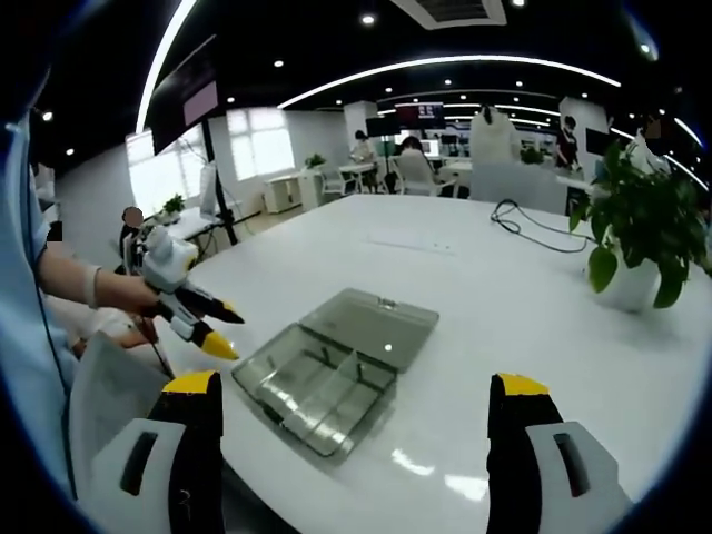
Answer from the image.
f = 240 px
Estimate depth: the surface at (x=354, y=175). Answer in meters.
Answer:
About 3.600 m
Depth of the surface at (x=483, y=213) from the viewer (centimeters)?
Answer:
About 78.6 cm
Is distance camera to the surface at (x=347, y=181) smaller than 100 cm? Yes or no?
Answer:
No
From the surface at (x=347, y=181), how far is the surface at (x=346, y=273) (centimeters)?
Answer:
About 331.4 cm
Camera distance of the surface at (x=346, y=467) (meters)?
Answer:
About 0.170 m
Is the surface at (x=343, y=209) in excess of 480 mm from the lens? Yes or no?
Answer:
Yes
